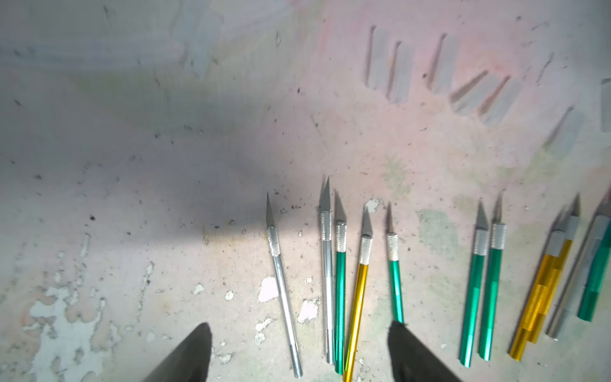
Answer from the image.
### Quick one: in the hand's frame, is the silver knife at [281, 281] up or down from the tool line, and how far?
down: 37 mm

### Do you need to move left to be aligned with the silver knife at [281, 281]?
yes

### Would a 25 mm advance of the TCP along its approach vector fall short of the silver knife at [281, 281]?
yes

